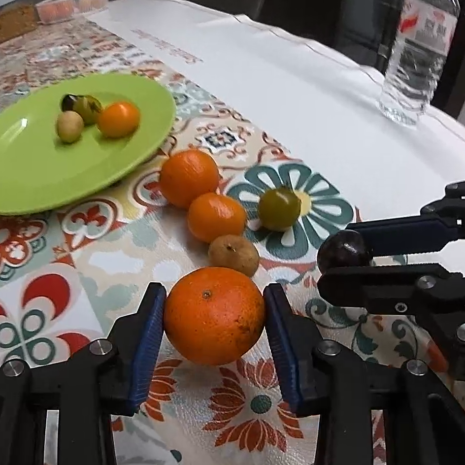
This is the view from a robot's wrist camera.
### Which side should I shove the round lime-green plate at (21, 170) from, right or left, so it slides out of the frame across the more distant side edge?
left

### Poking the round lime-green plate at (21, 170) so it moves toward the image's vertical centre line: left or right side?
left

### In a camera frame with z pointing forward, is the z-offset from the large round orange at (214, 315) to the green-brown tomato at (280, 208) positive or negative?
positive

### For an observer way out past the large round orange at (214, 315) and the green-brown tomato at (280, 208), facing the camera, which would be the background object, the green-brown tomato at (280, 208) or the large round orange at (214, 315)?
the large round orange

